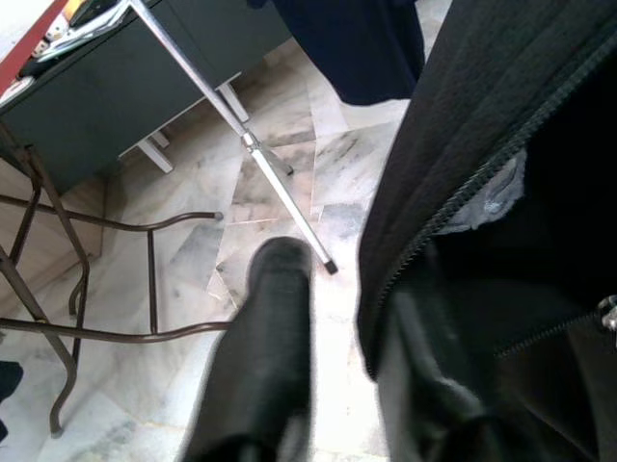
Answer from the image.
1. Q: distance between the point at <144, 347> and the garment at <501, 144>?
Approximately 116.2 centimeters.
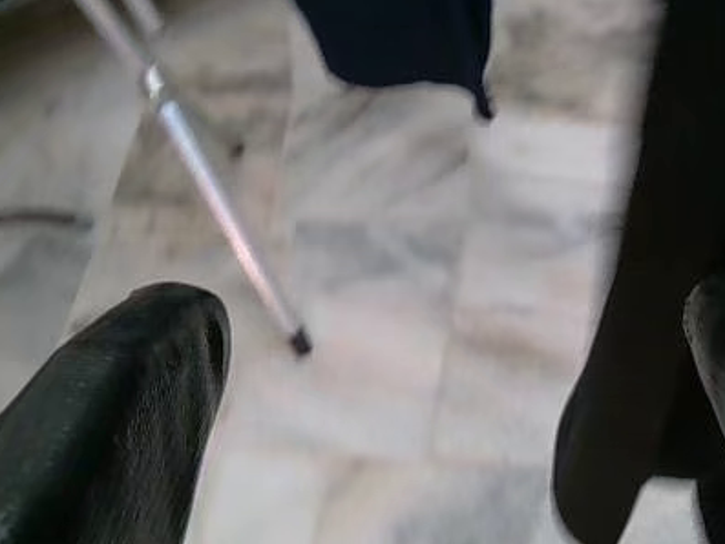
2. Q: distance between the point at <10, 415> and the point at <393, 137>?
Approximately 107.0 centimeters.
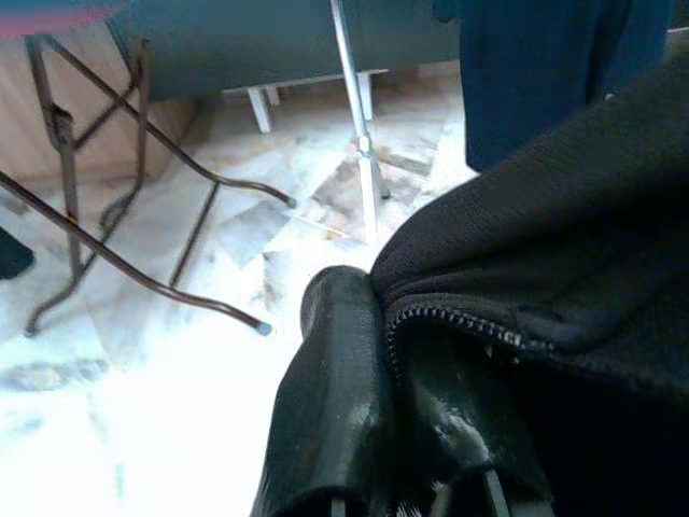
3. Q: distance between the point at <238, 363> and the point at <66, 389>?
Approximately 38.0 centimeters.
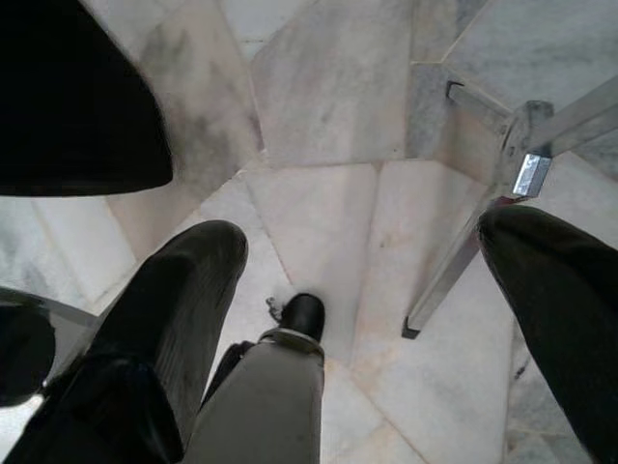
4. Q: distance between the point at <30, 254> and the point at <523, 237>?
Approximately 78.9 centimeters.
